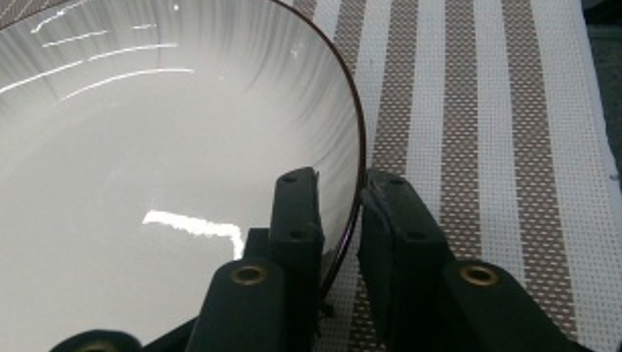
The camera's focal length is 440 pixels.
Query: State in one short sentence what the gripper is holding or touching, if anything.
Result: The gripper's two jaws are on either side of the rim of a plate or shallow bowl.
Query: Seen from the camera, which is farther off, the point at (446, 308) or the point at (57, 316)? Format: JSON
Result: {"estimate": "point at (57, 316)"}
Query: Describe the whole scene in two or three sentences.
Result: A glossy, pale plate or shallow bowl with a dark brown rim fills much of the left side of the view, with bright reflections on its surface. It rests on a woven mat with brown and white stripes. A black gripper reaches in from the bottom, with its jaws on either side of the dish's rim.
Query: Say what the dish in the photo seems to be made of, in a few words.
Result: Glazed ceramic
